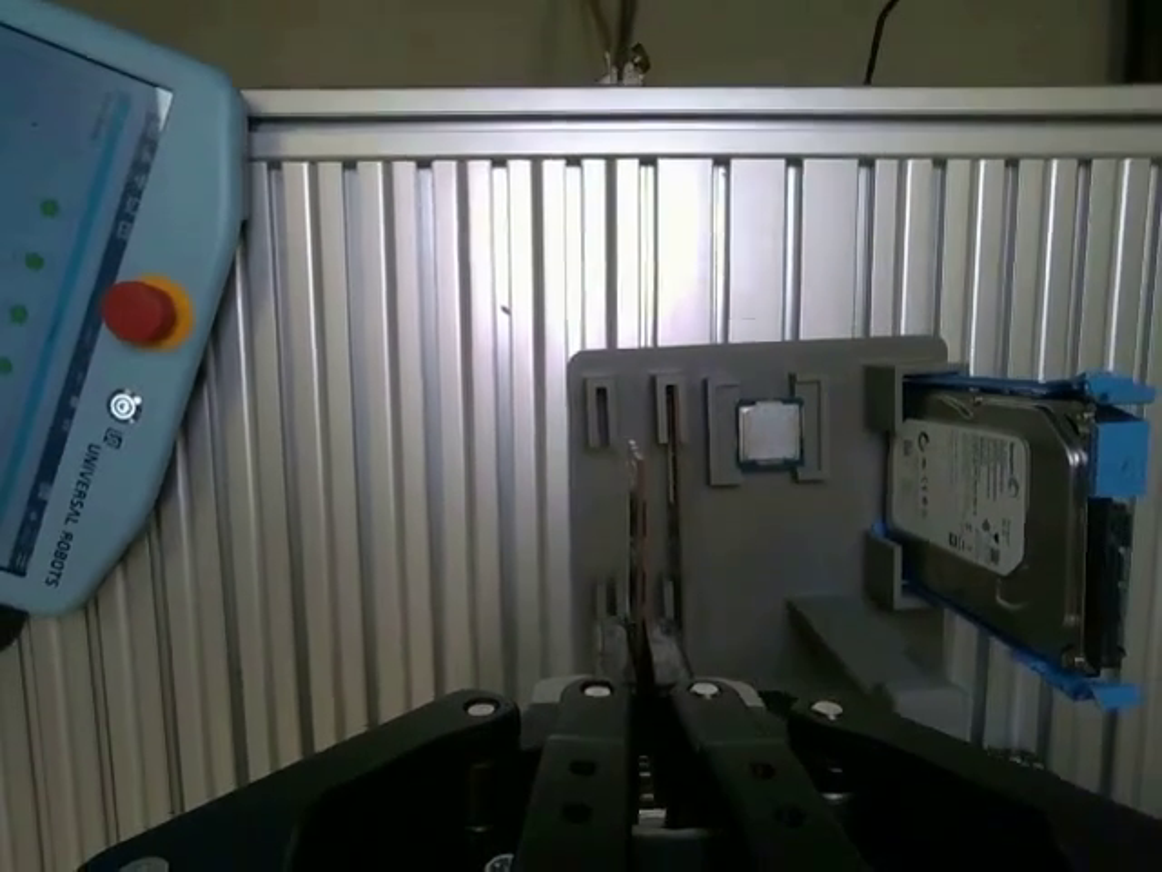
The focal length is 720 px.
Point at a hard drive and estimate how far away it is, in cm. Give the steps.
Location: (1014, 476)
Edge pixels: (1004, 639), (1024, 382)
Apparent span = √((1024 - 1004)² + (639 - 382)²) = 258 px
True span ≈ 10.5 cm
Distance from the camera = focal length · true span / apparent span = 720 · 10.5 / 258 = 29.3 cm
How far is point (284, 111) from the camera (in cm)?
37.0
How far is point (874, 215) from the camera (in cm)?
38.3
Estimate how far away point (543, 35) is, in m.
0.717
